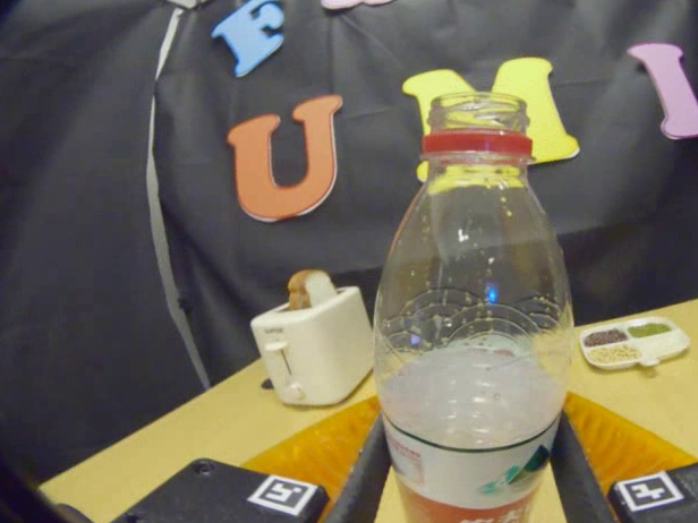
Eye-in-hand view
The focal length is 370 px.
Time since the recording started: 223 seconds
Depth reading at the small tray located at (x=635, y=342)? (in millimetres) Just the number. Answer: 388
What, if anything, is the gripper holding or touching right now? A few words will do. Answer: A clear, open plastic bottle
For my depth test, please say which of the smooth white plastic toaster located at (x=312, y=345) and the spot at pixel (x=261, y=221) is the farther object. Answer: spot at pixel (x=261, y=221)
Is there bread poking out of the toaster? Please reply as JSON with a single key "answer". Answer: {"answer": "yes"}
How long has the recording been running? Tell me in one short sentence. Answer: The recording has been running for 223 seconds.
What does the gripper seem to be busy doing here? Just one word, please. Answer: Grasping
